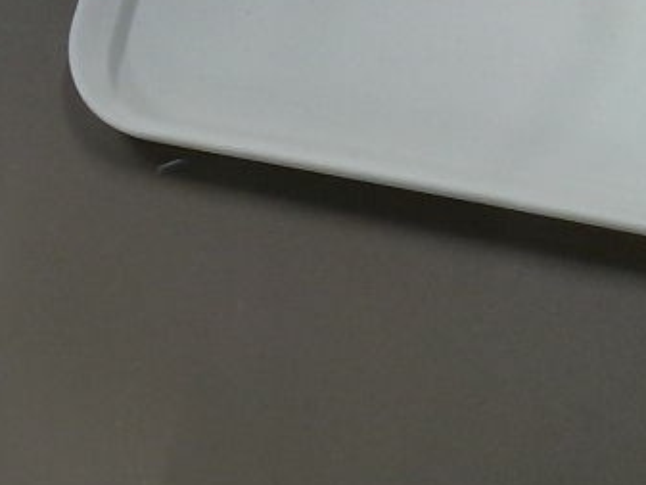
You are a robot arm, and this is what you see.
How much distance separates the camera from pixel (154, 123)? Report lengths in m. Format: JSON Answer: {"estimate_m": 0.292}
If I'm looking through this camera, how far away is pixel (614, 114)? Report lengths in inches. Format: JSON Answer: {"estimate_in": 10.8}
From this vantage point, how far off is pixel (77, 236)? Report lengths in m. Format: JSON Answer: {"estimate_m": 0.291}
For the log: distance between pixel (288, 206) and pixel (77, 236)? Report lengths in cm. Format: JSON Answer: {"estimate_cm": 7.2}
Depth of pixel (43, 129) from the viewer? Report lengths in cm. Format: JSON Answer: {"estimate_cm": 30.2}
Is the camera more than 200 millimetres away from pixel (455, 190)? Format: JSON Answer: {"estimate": true}
